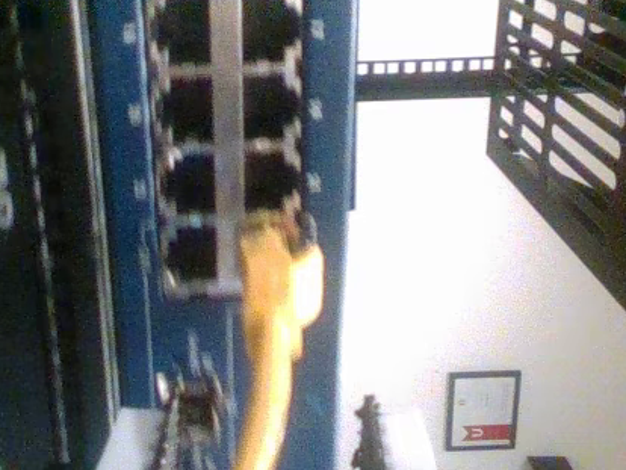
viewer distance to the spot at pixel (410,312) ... 4024 millimetres
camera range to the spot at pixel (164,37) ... 151 millimetres
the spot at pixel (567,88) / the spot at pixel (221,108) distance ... 359 millimetres
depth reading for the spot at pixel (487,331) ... 4111 millimetres
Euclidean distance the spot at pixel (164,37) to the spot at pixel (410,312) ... 3916 millimetres
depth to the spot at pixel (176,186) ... 163 millimetres
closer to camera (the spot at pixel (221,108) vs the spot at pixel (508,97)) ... the spot at pixel (221,108)
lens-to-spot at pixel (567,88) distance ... 480 millimetres
